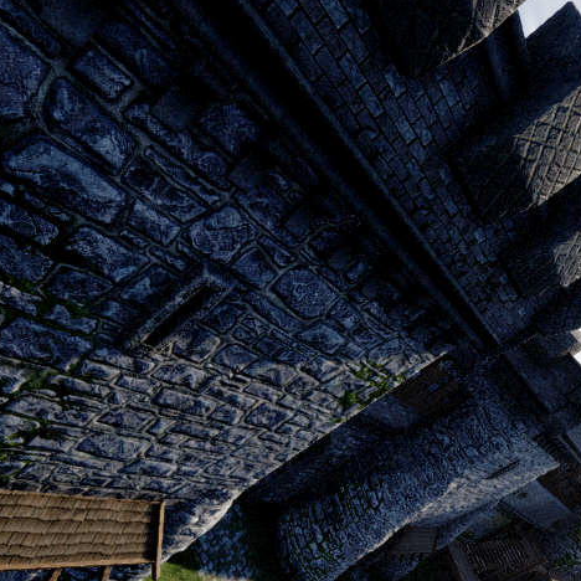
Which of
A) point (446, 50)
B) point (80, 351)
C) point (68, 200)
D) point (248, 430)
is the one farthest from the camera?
point (248, 430)

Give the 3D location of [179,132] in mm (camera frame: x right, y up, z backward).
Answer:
(-1099, 1604, -4181)

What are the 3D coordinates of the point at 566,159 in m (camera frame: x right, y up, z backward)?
(3.45, 1.63, -4.63)

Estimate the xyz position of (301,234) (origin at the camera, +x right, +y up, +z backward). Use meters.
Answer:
(0.17, 0.77, -5.44)

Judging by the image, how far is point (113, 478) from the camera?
29.0 ft

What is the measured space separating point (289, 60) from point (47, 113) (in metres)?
2.33

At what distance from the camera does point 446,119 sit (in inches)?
176

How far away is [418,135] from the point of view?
4.52 meters

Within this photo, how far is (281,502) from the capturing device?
865 inches

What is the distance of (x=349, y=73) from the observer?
3.88 m

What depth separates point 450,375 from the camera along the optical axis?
2699 cm

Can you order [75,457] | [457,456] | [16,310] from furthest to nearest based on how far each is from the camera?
1. [457,456]
2. [75,457]
3. [16,310]

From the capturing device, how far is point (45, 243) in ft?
16.0

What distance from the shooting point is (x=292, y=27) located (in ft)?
11.5

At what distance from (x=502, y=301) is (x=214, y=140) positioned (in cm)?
603

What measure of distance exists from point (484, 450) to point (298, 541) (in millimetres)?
9986

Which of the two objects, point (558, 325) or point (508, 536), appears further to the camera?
point (508, 536)

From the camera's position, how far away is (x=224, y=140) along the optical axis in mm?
4542

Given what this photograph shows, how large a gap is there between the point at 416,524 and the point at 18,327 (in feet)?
73.3

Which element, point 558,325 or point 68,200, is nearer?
point 68,200

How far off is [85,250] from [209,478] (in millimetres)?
7252

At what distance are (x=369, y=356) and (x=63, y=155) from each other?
6.33 metres

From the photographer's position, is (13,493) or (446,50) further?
(13,493)
